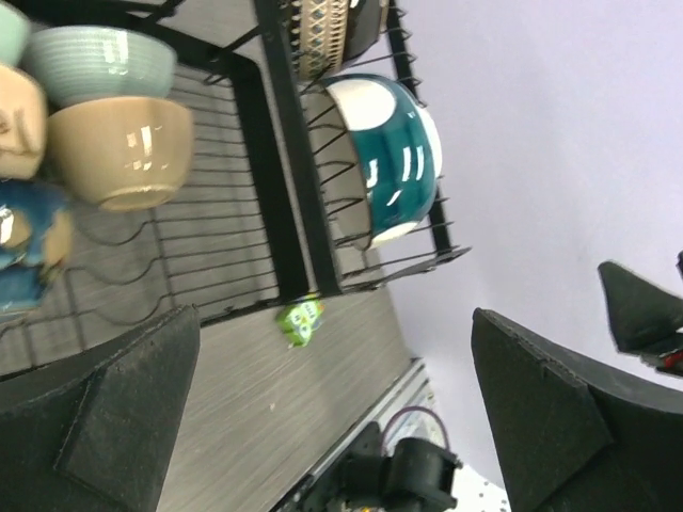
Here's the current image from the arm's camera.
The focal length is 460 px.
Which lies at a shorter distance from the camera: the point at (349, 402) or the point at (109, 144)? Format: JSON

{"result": "point at (109, 144)"}

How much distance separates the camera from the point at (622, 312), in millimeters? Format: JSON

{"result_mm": 394}

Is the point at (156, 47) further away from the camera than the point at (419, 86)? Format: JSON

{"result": false}

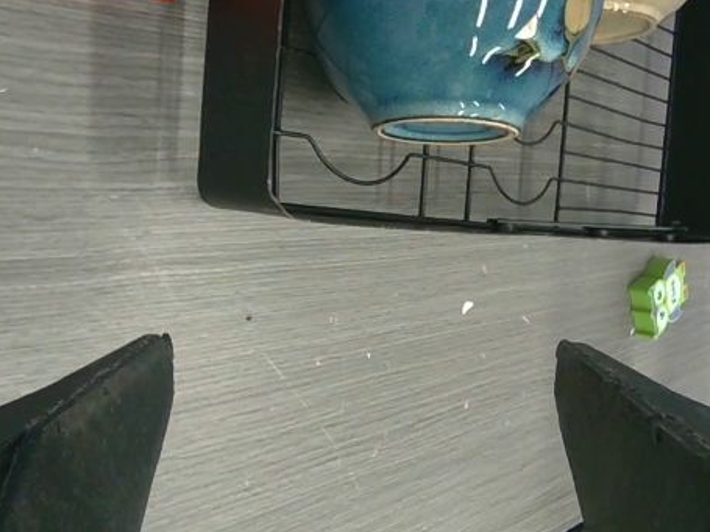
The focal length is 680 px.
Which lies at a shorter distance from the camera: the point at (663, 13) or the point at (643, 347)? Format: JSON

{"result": "point at (663, 13)"}

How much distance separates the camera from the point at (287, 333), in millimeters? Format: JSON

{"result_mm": 326}

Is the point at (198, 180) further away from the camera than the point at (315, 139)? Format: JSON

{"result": false}

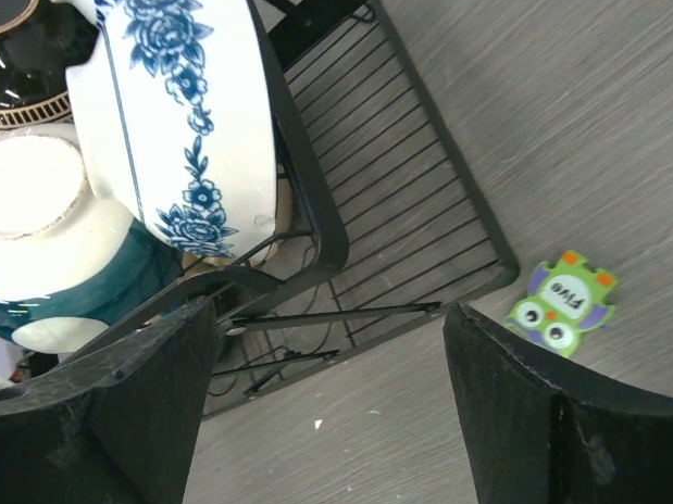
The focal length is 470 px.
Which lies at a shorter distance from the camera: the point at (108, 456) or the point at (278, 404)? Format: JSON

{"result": "point at (108, 456)"}

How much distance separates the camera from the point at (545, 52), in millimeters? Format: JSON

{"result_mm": 346}

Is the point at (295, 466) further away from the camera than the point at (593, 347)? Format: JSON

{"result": true}

